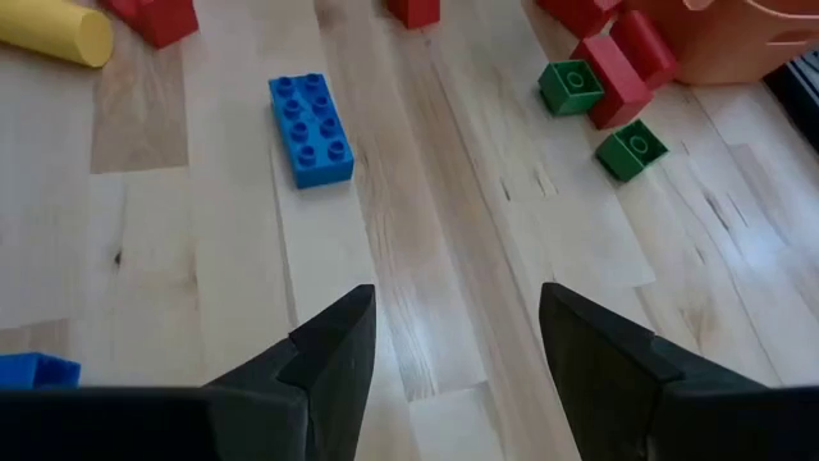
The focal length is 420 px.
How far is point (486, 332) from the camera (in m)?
0.22
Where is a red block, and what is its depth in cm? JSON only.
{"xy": [627, 97], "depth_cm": 28.5}
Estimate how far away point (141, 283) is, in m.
0.19
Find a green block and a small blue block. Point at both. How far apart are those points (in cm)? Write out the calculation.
Green block: pixel (570, 83), depth ≈ 29.1 cm
Small blue block: pixel (32, 370), depth ≈ 14.5 cm
Offset across the image ≈ 28.8 cm
Depth offset = 29.1 - 14.5 = 14.6 cm
Total distance = √(offset across the image² + depth offset²) = √(28.8² + 14.6²) = 32.3 cm
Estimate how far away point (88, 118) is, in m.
0.22
